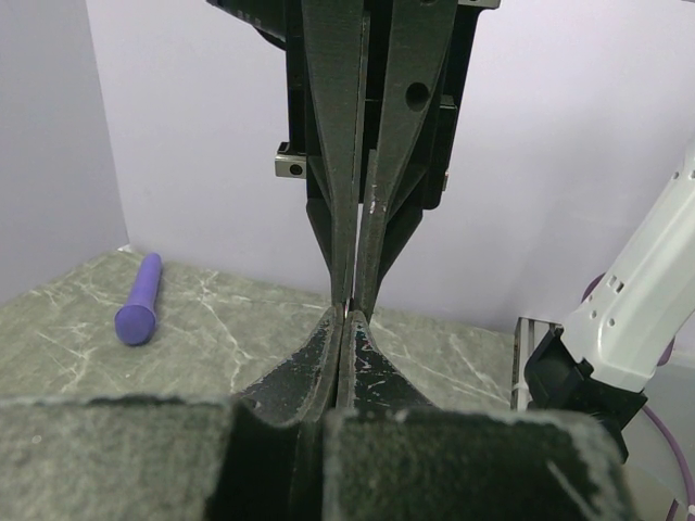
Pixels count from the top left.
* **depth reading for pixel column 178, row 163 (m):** 0.78
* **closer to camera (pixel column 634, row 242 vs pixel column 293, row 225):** pixel column 634, row 242
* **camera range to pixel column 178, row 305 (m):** 0.70
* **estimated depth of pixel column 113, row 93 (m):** 0.77
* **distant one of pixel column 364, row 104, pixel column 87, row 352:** pixel column 87, row 352
